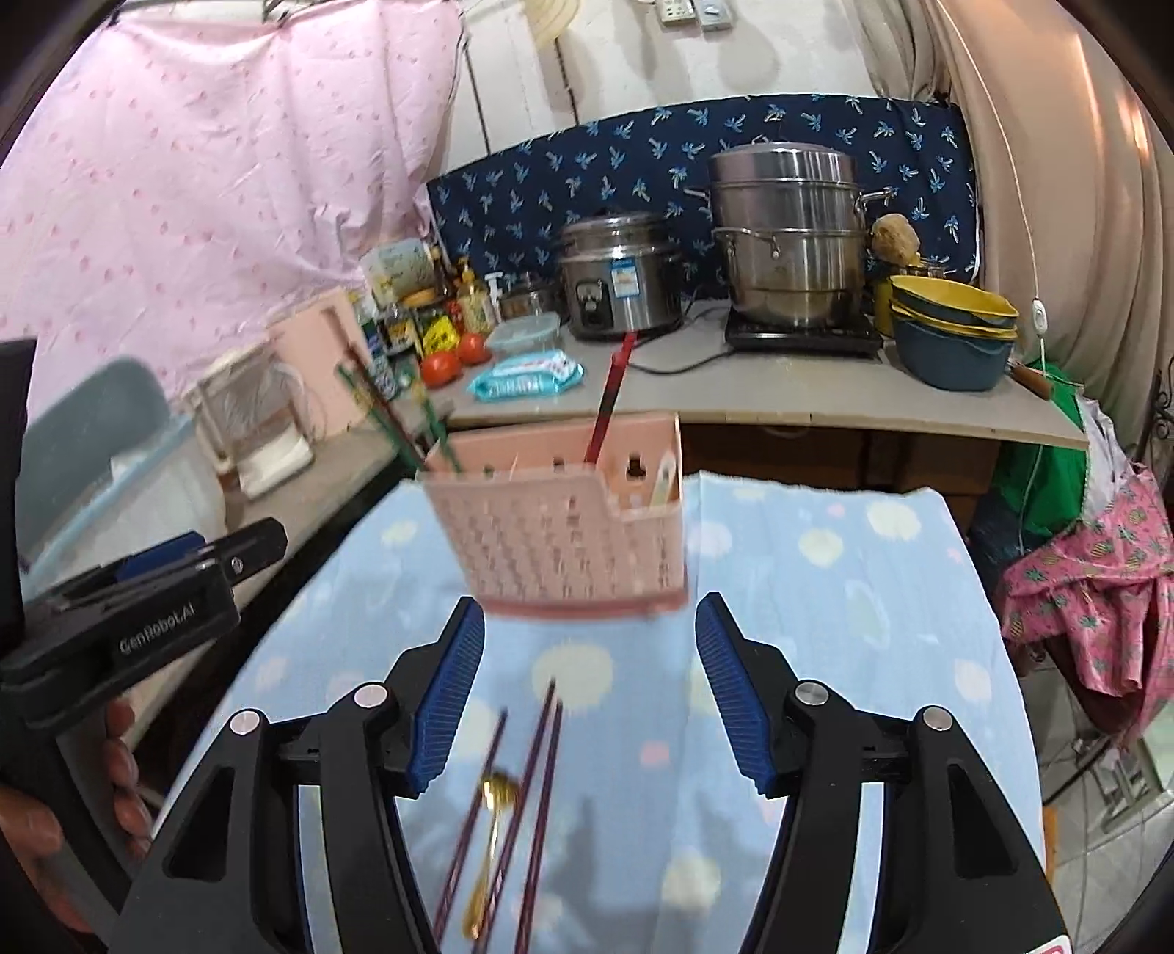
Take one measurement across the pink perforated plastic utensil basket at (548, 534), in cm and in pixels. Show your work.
Actual span: about 15.5 cm
Opposite edges: (546, 424), (565, 615)
Apparent span = sqrt((565 - 546)^2 + (615 - 424)^2) = 192 px
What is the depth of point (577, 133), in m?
0.869
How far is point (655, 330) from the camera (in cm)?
89.2
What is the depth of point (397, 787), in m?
0.061
